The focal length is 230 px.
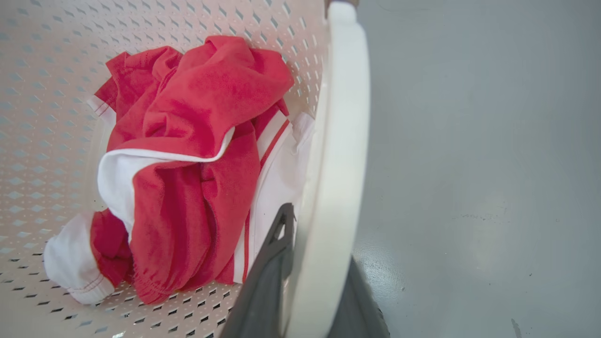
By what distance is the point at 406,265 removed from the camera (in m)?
0.34

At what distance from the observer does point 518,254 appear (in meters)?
0.31

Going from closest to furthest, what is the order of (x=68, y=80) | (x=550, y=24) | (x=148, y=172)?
(x=148, y=172) < (x=68, y=80) < (x=550, y=24)

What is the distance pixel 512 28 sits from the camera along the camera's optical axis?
319mm

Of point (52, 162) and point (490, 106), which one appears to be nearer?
point (52, 162)

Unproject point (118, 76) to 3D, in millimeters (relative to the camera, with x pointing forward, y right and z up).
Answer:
(192, -155, 78)

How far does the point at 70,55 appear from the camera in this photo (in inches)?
7.19

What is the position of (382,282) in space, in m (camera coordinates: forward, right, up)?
(0.347, 0.126, -0.174)

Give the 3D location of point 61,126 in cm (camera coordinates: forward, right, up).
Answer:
(20.1, -21.7, 3.8)

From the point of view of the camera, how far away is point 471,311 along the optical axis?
0.32 m

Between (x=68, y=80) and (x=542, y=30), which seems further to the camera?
(x=542, y=30)

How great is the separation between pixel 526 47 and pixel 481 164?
0.598 feet

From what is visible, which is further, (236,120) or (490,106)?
(490,106)

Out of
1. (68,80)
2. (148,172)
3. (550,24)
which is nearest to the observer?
(148,172)

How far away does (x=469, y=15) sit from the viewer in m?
0.33

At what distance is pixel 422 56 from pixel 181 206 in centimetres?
38.3

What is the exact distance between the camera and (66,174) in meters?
0.21

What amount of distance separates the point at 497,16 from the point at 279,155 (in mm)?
403

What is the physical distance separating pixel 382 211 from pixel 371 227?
30 millimetres

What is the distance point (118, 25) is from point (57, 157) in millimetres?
133

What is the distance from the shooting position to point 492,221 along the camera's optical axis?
1.054 feet

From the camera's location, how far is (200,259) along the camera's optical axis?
148mm

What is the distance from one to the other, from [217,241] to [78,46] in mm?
198
